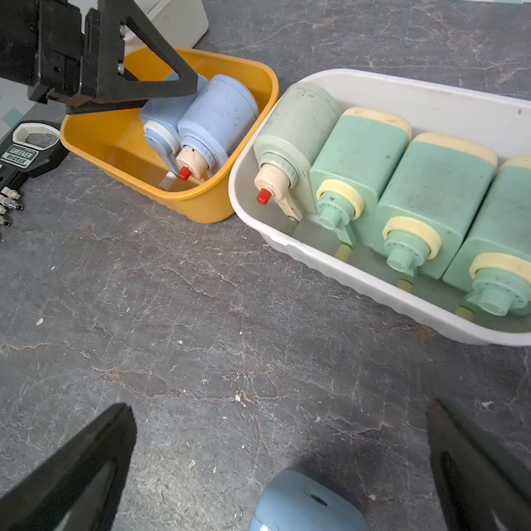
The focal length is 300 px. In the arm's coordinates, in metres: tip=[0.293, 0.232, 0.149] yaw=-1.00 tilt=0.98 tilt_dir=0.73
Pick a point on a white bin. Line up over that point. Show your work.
White bin: pixel (514, 126)
Where the gripper would land: (322, 430)
Error right in the image ≈ 0.160 m
Error up in the image ≈ 0.187 m
Image right, in the arm's axes = (cos(yaw), sin(yaw)) = (cos(-1.00), sin(-1.00)) = (0.540, -0.841)
Image up, in the arm's axes = (-sin(yaw), cos(yaw)) = (0.841, 0.540)
Move = error right * image right + error up * image up = 0.160 * (0.540, -0.841) + 0.187 * (0.841, 0.540) = (0.244, -0.034) m
Target = tip + move = (0.293, 0.232) + (0.244, -0.034) = (0.537, 0.198) m
Distance to move = sqrt(0.244^2 + (-0.034)^2) = 0.246 m
Lined up before the move (within 0.02 m)? 0.246 >= 0.02, so no
